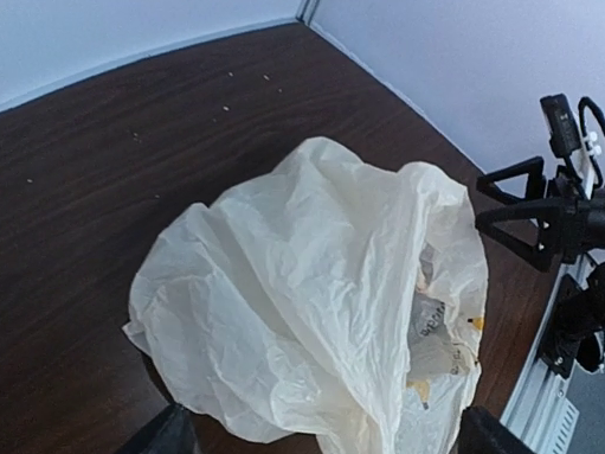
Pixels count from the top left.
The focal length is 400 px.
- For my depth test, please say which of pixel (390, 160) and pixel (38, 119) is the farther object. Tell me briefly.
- Of pixel (390, 160) and pixel (38, 119), the more distant from the viewpoint is pixel (390, 160).
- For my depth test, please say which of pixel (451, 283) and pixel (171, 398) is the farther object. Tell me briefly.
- Of pixel (451, 283) and pixel (171, 398), the more distant from the viewpoint is pixel (451, 283).
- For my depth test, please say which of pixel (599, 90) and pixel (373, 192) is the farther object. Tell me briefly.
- Of pixel (599, 90) and pixel (373, 192), the more distant from the viewpoint is pixel (599, 90).
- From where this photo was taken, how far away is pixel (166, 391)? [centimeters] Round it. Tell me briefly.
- The range from the camera to pixel (166, 391) is 32 centimetres.
